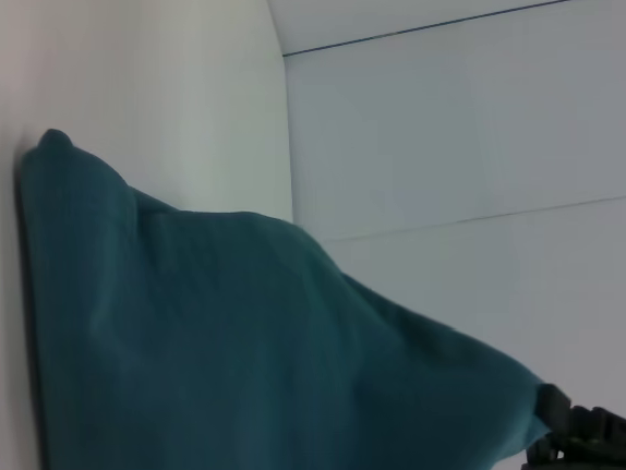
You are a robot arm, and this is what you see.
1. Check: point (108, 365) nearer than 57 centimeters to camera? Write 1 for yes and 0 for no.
1
